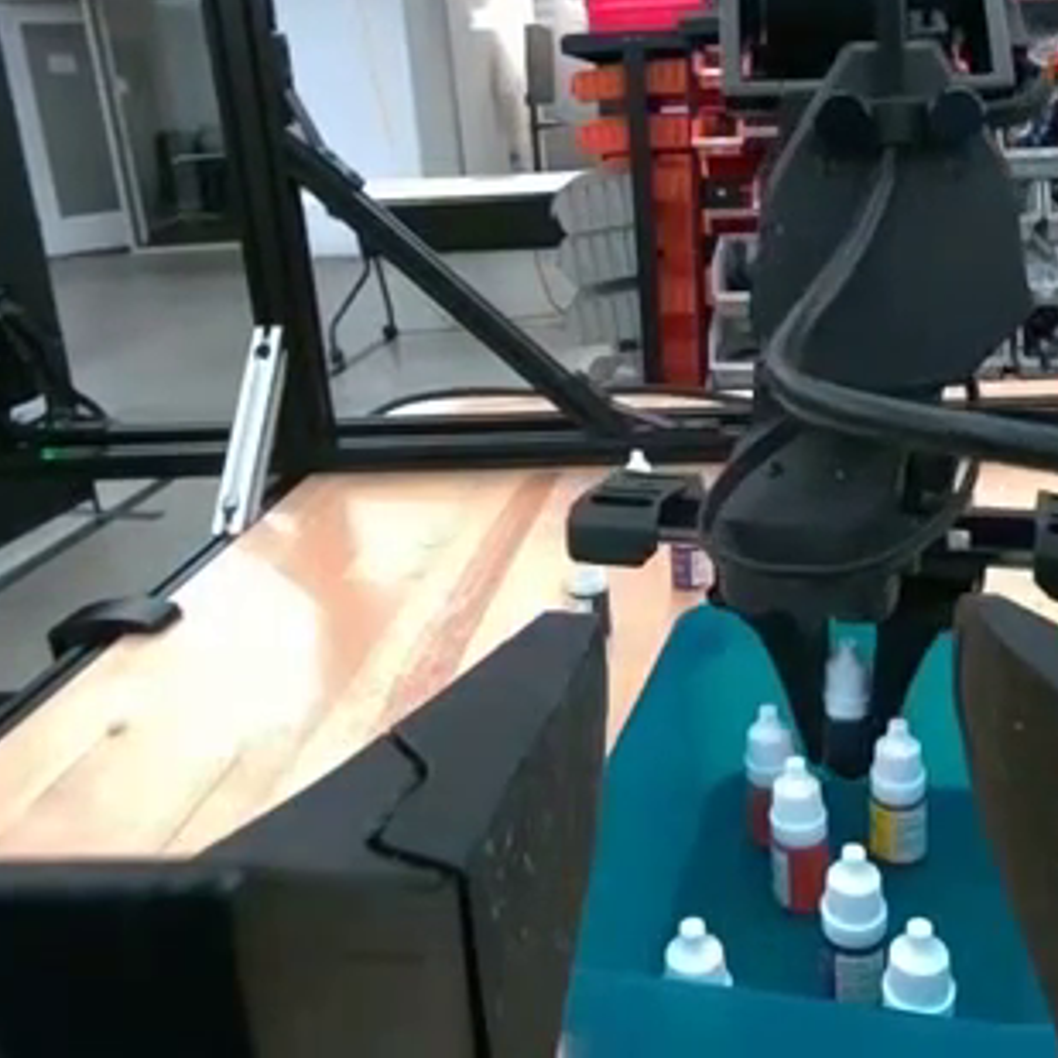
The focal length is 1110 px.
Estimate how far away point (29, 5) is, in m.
4.29
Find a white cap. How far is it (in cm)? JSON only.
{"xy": [919, 970], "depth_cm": 27.1}
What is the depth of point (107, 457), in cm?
86.9
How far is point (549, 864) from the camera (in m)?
0.08
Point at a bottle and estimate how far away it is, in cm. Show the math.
Position in the image: (895, 772)
Endpoints: (898, 720), (898, 864)
Apparent size = 864 - 720 = 144 px
Physical size ≈ 4.7 cm
Distance from the camera = focal length × physical size / apparent size = 1110 × 4.7 / 144 = 36.2 cm
